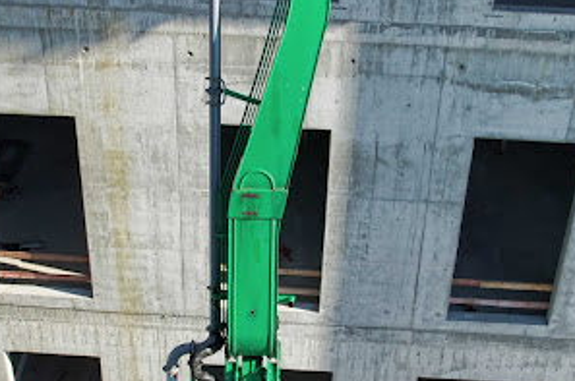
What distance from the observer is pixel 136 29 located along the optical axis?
1095cm

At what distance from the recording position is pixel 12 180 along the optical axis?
52.3 feet

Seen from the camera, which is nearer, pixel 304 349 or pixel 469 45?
pixel 469 45

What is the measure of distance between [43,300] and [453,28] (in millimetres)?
6754

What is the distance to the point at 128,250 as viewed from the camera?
40.5ft

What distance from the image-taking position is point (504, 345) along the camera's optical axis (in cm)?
1297

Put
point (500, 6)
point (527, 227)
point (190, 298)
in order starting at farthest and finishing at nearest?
1. point (527, 227)
2. point (190, 298)
3. point (500, 6)

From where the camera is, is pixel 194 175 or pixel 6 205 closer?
pixel 194 175

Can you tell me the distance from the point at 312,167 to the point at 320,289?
442 centimetres

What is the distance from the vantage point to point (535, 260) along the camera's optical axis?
1429 cm

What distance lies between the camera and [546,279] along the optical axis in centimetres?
1391

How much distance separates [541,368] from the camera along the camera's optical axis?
13.2 metres

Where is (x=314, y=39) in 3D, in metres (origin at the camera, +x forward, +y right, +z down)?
(8.27, 0.24, -1.34)

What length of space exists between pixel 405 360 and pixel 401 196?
2.73 m

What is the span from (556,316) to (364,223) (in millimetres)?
3072

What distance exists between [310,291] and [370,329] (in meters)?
1.03

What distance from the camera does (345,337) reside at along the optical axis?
13.0 meters

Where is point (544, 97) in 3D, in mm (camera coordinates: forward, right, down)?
(11144, 3077, -1103)

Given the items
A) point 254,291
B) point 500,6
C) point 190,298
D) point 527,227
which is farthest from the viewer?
point 527,227

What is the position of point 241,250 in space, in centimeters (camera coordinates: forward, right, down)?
(805, -41, 53)

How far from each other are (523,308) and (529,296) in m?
0.29

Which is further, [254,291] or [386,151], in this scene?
[386,151]

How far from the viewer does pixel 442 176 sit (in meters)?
11.7
